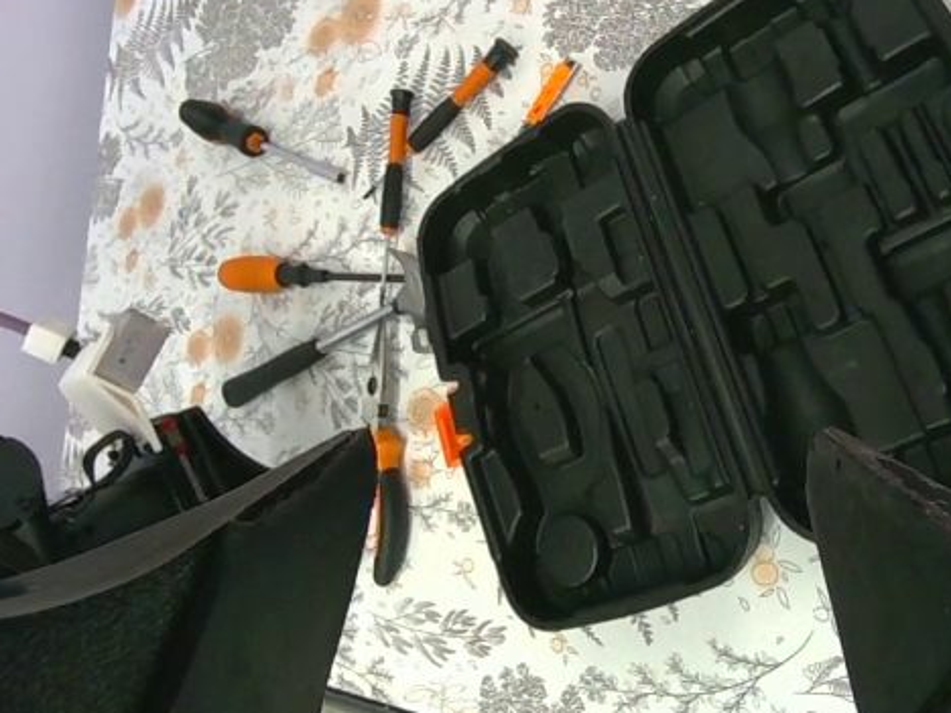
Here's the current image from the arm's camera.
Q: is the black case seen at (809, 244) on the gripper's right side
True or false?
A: true
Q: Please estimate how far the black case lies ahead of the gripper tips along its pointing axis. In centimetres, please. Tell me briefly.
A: Something like 17.6 centimetres.
